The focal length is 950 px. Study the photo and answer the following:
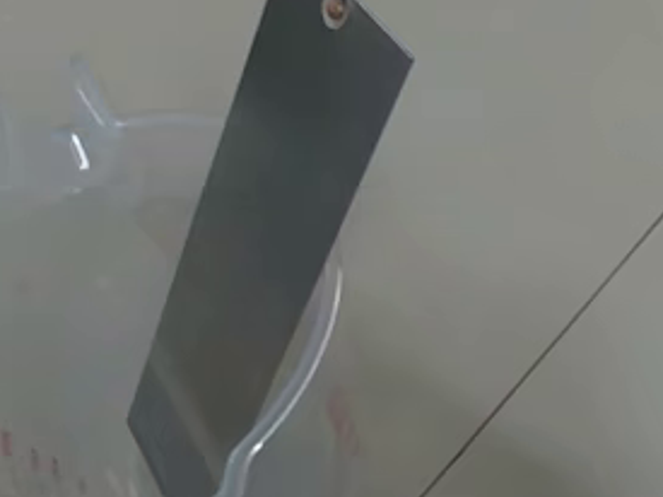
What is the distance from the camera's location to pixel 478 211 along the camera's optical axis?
29.5cm

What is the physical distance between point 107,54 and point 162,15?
0.081ft

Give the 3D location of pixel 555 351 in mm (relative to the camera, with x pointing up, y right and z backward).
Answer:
(-29, 64, -268)

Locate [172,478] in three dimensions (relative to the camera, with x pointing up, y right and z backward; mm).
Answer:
(-58, -39, -254)

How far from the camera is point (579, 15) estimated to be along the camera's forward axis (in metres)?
0.321

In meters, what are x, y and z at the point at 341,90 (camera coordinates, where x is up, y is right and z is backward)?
(0.029, 0.002, -0.172)

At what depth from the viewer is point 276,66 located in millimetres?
188

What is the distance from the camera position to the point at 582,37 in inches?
12.46

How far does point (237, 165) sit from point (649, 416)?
135 millimetres

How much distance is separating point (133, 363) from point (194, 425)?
2.44 inches

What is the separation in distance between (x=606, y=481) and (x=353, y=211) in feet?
0.367

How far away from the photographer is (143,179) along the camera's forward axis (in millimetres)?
241

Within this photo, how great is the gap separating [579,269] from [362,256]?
0.066m

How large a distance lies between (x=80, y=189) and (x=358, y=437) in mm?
99

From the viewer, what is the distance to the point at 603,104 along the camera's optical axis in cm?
30.3

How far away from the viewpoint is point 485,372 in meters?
0.270

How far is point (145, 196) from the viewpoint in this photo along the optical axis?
24.9cm

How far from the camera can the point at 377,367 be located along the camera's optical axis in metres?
0.276
